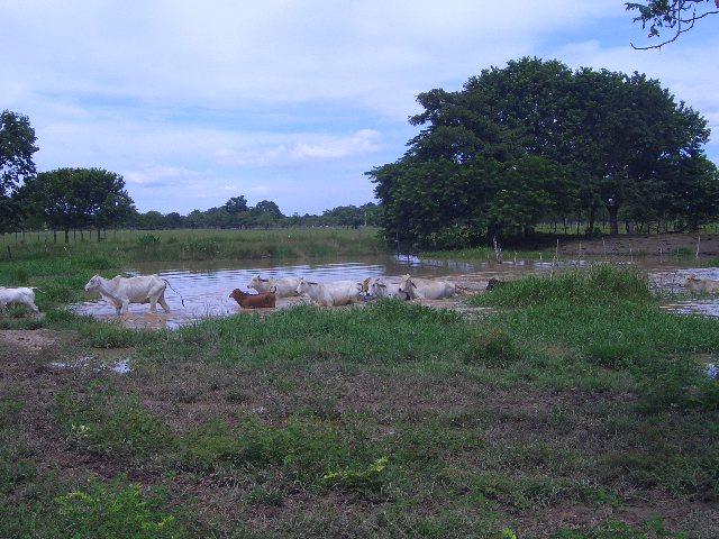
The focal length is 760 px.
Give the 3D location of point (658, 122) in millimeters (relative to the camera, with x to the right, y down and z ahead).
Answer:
(16599, -8128, 41969)

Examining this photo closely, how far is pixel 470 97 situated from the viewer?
143 ft

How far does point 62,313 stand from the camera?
15289mm

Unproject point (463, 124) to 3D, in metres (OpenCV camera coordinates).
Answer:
(5.90, -8.26, 42.97)

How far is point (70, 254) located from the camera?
37.3m

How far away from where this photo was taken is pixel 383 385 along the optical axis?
8.93m

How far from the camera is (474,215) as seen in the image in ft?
135

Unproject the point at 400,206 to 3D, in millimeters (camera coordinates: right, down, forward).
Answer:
(2317, -3587, 42781)

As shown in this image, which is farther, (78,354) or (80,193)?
(80,193)

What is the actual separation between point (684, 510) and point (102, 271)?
2790 cm

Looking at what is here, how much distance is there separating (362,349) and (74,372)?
12.7ft

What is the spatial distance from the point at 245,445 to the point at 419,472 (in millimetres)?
1497

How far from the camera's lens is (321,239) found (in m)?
47.8

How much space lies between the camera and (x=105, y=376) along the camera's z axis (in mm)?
9602

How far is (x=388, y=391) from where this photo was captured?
28.5ft

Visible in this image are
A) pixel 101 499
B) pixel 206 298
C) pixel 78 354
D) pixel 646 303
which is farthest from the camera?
pixel 206 298

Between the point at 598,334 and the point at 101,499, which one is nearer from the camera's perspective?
the point at 101,499

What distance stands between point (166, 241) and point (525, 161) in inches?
835

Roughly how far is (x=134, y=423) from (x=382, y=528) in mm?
2973

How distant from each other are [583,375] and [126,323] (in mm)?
10342

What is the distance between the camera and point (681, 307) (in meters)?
16.5

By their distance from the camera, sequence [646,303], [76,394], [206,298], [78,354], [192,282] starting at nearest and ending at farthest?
1. [76,394]
2. [78,354]
3. [646,303]
4. [206,298]
5. [192,282]

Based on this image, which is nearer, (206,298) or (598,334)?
(598,334)
